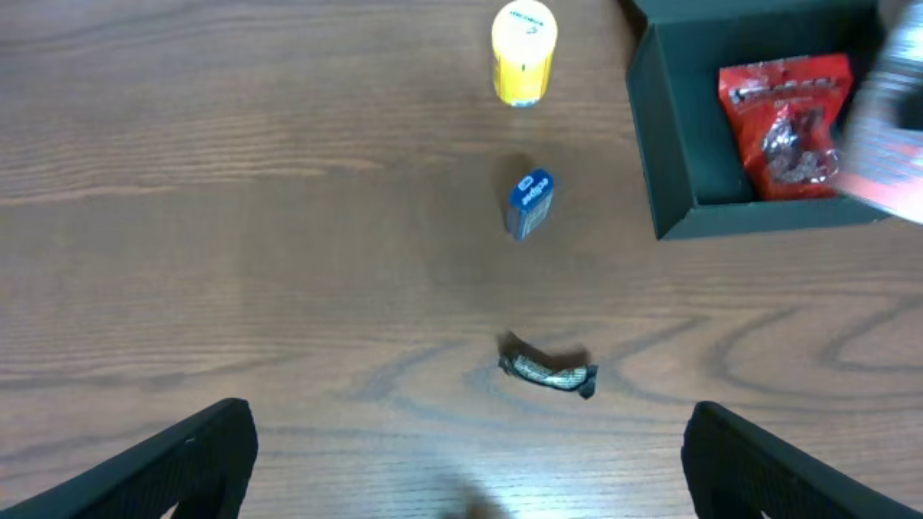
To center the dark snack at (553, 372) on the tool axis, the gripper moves 0.072 metres right and 0.178 metres down.
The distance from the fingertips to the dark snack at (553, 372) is 0.300 metres.
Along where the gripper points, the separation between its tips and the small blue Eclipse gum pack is 0.287 metres.
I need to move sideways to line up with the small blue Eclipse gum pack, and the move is 0.052 metres right.
